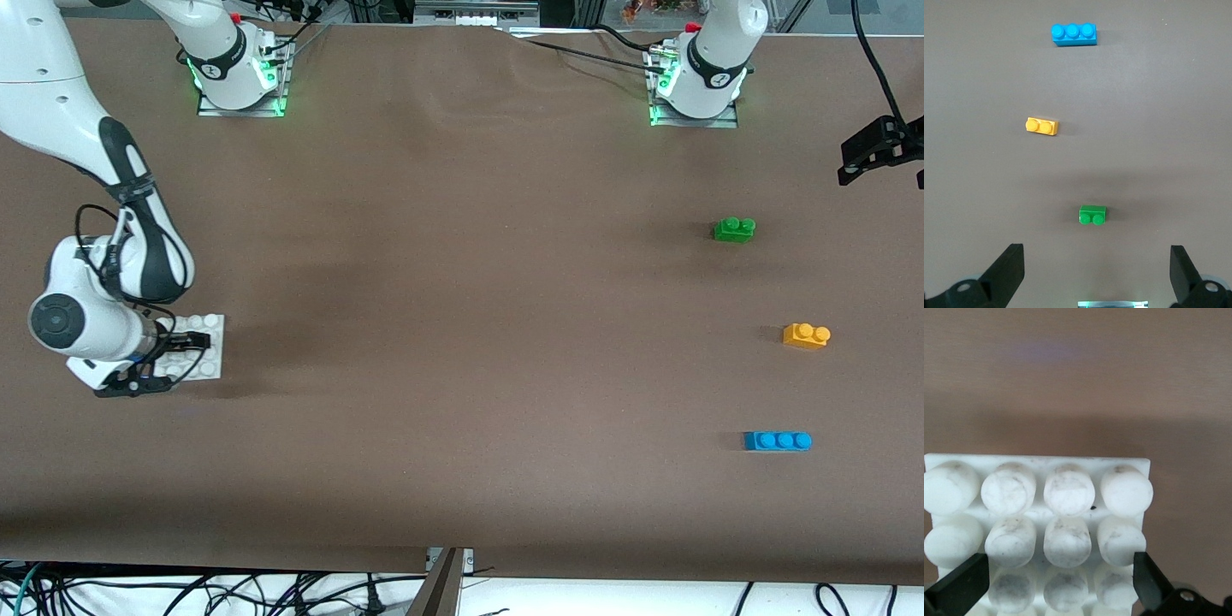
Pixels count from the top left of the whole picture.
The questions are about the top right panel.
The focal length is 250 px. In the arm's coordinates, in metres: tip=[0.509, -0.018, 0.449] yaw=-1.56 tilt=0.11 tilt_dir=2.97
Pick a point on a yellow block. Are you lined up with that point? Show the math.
Yellow block: at (1042, 126)
Going straight down, the gripper lands at: (1113, 145)
Offset right in the image: about -0.157 m
Offset up in the image: about 0.054 m
Image right, in the arm's axes = (cos(yaw), sin(yaw)) = (cos(-1.56), sin(-1.56)) = (0.011, -1.000)
Image up, in the arm's axes = (-sin(yaw), cos(yaw)) = (1.000, 0.011)
Move = offset right * image right + offset up * image up = -0.157 * (0.011, -1.000) + 0.054 * (1.000, 0.011) = (0.052, 0.158) m
New position = tip + move = (0.509, -0.018) + (0.052, 0.158) = (0.561, 0.140) m
Distance to move = sqrt(0.052^2 + 0.158^2) = 0.166 m
Lined up (within 0.02 m)? 0.166 >= 0.02, so no
